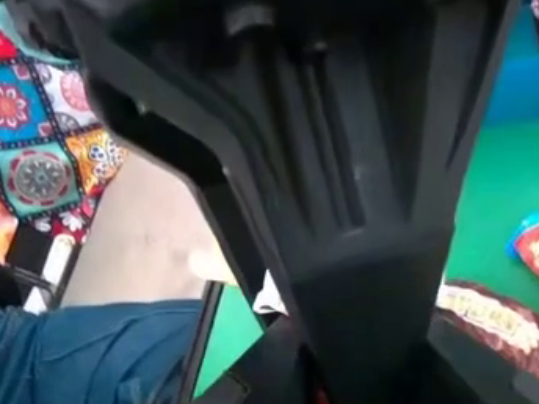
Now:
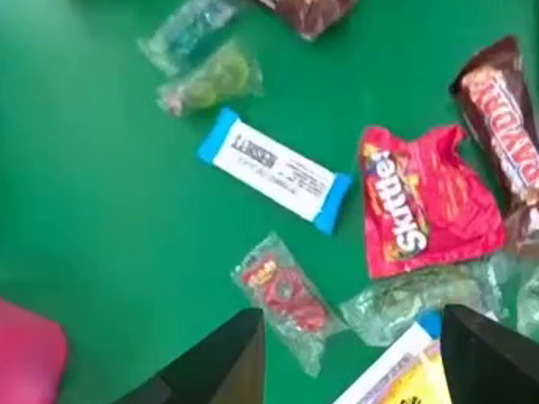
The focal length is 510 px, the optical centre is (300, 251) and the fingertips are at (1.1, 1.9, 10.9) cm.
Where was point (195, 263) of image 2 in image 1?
out of view
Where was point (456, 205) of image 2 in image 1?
out of view
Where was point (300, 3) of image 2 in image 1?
[520, 355]
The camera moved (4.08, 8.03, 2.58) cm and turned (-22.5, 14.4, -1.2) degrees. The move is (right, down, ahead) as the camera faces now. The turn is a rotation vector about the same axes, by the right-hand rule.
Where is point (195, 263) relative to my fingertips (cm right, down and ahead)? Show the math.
Match in image 1: out of view, so can't triangulate
Depth ≈ 30.9 cm
Right of the camera = (x - centre x) * depth / focal length = (195 - 300) * 30.9 / 510 = -6.4 cm
Down from the camera = (y - centre y) * depth / focal length = (263 - 251) * 30.9 / 510 = 0.7 cm
Offset = (right, down, depth) - fingertips = (-6.4, 0.7, 30.9) - (1.1, 1.9, 10.9) = (-7.5, -1.2, 20.0) cm
Between the fingers? no
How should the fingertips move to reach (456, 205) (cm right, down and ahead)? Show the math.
Match in image 1: out of view, so can't triangulate
Depth ≈ 24.9 cm
Right of the camera = (x - centre x) * depth / focal length = (456 - 300) * 24.9 / 510 = 7.6 cm
Down from the camera = (y - centre y) * depth / focal length = (205 - 251) * 24.9 / 510 = -2.2 cm
Offset = (right, down, depth) - fingertips = (7.6, -2.2, 24.9) - (1.1, 1.9, 10.9) = (6.5, -4.1, 14.0) cm
Between the fingers? no
